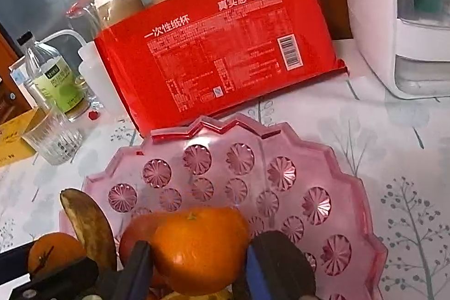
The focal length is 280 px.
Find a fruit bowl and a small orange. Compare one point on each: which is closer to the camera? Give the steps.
Fruit bowl: at (287, 183), depth ≈ 22.8 cm
Small orange: at (200, 247), depth ≈ 10.7 cm
Comparison: 10.7 < 22.8
Closer: small orange
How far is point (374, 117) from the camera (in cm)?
27.8
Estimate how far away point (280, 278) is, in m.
0.09
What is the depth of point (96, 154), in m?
0.41
